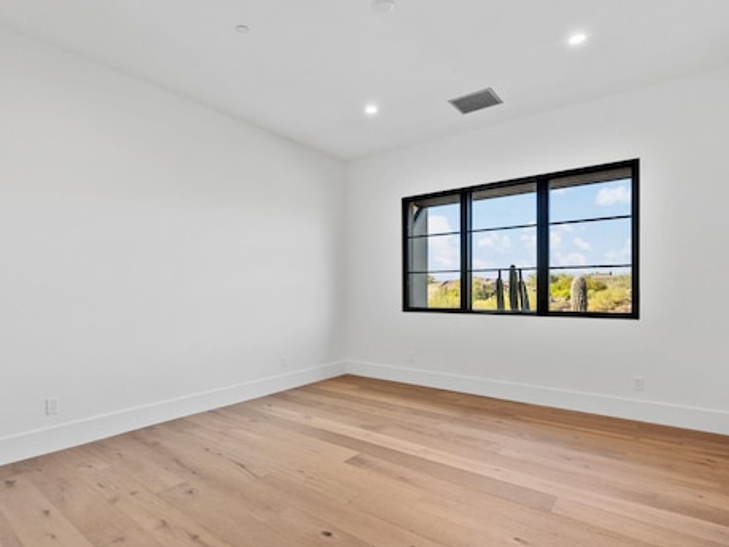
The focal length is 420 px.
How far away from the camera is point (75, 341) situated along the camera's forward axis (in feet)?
9.19

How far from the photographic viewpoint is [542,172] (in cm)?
435

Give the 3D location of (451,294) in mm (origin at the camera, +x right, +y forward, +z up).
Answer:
(974, 4956, -263)

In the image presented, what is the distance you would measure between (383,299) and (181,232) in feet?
8.63

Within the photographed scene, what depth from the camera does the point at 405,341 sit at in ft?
16.8

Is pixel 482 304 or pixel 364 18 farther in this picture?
pixel 482 304

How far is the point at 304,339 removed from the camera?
4.91 metres

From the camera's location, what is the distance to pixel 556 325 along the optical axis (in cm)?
421

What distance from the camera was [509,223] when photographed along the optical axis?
15.2 feet

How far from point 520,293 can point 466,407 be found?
1324mm

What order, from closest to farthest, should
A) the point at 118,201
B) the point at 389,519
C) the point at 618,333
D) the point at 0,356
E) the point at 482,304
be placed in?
the point at 389,519 → the point at 0,356 → the point at 118,201 → the point at 618,333 → the point at 482,304

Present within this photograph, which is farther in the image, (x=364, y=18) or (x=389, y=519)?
(x=364, y=18)

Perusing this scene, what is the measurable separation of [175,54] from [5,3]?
100 cm

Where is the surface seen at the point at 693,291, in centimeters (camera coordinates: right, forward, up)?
(259, 366, -16)

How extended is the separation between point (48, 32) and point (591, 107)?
438 cm

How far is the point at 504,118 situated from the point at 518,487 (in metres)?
3.47

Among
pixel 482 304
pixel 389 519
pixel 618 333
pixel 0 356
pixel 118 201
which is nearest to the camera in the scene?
pixel 389 519

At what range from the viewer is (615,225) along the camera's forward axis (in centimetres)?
408

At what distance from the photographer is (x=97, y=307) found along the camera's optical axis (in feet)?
9.67

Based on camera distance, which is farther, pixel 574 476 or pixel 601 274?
pixel 601 274

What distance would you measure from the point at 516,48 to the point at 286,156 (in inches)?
100

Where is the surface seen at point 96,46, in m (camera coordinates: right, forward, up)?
(-1.92, 2.86, 1.61)

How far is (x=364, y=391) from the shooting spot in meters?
4.53
